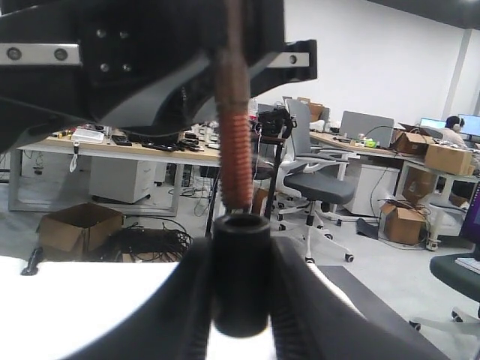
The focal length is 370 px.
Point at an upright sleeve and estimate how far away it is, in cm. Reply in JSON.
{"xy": [241, 274], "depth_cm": 10.5}
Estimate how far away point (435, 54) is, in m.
5.174
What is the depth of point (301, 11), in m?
4.500
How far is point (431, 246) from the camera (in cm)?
310.3
